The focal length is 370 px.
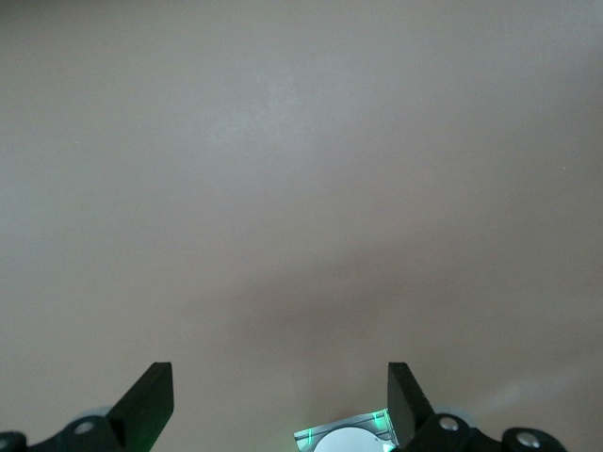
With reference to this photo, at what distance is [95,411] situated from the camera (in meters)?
0.696

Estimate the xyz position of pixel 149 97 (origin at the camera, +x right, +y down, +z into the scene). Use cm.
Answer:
(-25.7, -22.0, 60.2)

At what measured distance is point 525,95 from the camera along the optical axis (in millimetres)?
614

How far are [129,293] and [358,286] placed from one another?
16.37 inches

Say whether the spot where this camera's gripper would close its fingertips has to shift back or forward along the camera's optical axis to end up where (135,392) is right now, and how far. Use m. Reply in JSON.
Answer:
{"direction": "back", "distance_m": 0.040}

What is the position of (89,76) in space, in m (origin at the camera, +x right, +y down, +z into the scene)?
(-0.354, -0.252, 0.595)

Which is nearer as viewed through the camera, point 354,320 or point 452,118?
point 452,118

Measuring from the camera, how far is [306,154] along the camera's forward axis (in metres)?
0.623

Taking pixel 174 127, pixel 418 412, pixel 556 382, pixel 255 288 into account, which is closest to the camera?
pixel 418 412

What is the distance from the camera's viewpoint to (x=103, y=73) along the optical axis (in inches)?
23.39

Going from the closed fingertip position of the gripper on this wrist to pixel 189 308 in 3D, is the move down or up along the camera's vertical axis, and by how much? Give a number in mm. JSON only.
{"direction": "down", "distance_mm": 81}

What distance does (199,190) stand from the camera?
0.630 m

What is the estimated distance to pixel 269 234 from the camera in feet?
2.120

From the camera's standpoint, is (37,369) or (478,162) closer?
(478,162)

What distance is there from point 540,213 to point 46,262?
88.7 centimetres

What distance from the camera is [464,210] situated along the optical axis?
645mm

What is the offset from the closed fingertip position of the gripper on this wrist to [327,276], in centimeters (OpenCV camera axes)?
(5.2, 2.1, 49.7)

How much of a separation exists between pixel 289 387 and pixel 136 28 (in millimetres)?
681

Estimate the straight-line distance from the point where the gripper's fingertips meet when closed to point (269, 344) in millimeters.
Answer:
541

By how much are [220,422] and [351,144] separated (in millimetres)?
581

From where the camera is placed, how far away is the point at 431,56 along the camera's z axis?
60.0cm

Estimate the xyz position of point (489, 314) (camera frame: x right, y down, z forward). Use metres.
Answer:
(0.346, 0.157, 0.679)

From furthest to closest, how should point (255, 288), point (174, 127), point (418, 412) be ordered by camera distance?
point (255, 288)
point (174, 127)
point (418, 412)

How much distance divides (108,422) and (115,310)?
0.630m

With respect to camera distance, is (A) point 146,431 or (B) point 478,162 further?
(B) point 478,162

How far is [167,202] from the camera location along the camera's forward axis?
633mm
